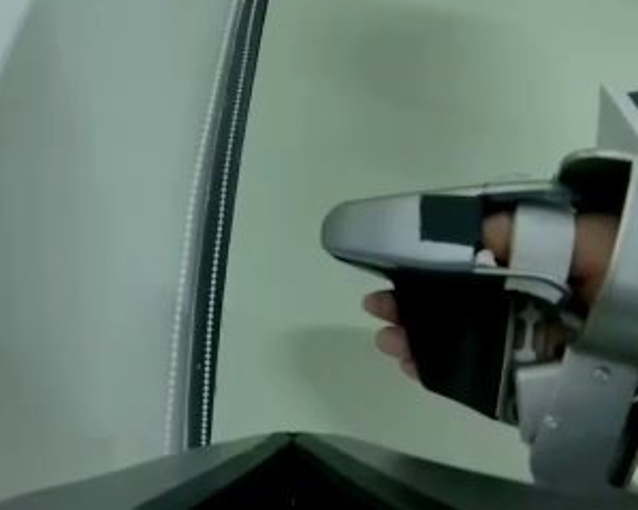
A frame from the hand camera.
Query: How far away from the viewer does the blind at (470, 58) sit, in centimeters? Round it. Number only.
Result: 41
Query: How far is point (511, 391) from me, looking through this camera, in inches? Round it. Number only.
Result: 5
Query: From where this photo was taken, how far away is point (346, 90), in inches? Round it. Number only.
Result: 15
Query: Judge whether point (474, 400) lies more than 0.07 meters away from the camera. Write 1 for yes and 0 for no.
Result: 1
